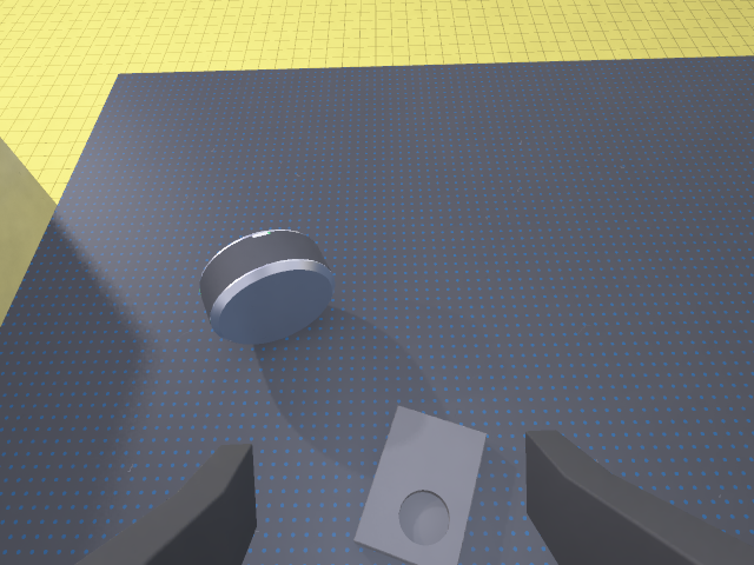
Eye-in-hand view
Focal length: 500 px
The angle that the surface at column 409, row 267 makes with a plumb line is 90°.
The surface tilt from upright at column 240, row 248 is 81°.
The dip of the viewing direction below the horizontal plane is 57°.
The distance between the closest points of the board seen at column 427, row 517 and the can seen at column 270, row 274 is 8.5 cm.
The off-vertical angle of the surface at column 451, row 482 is 90°.
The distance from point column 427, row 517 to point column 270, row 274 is 16.8 cm.
